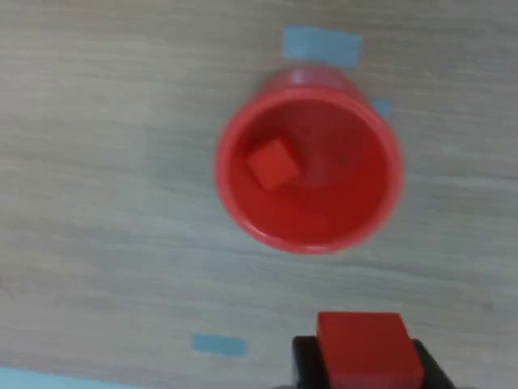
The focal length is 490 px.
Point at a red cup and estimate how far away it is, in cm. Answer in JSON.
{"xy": [310, 161], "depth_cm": 31.6}
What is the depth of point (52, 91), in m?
0.322
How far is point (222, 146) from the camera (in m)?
0.246
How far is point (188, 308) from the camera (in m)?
0.402
